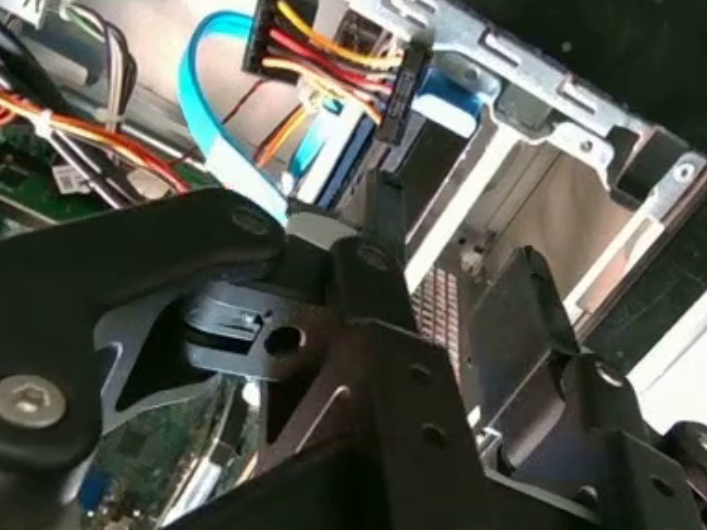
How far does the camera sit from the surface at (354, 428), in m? 0.09 m.
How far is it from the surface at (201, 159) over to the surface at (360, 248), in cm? 27 cm.
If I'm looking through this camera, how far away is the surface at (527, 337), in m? 0.14 m.
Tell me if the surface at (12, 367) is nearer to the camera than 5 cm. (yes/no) No.
